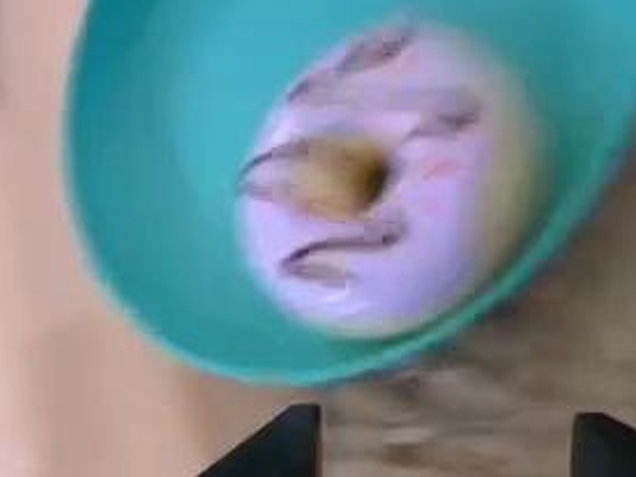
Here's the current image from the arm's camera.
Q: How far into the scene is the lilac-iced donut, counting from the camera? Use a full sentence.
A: Measured from the camera, the lilac-iced donut is 17.7 centimeters away.
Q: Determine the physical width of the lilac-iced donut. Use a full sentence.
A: The width of the lilac-iced donut is 7.8 centimeters.
